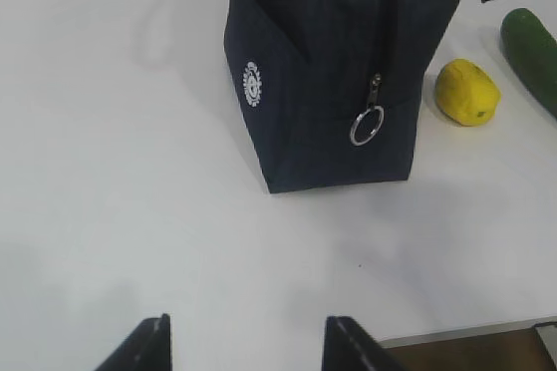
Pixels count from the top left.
Input: Say whether the bag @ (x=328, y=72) is less than 50 cm from the pincer tips. Return JSON.
Output: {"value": true}
